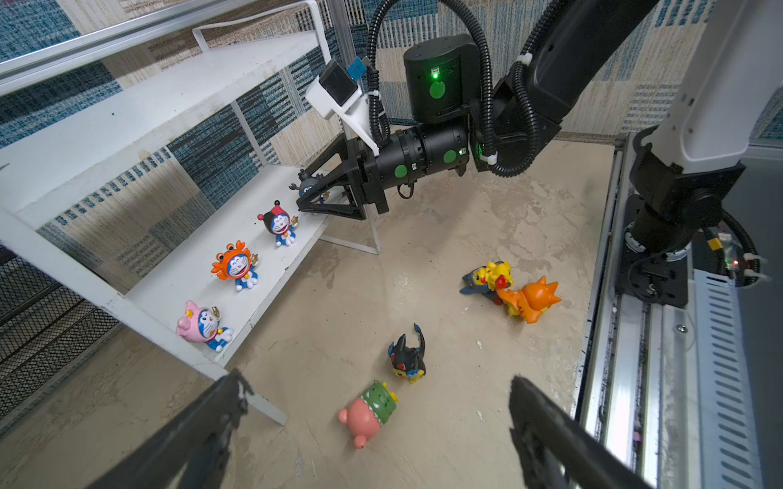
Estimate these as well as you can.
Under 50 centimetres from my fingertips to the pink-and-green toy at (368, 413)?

yes

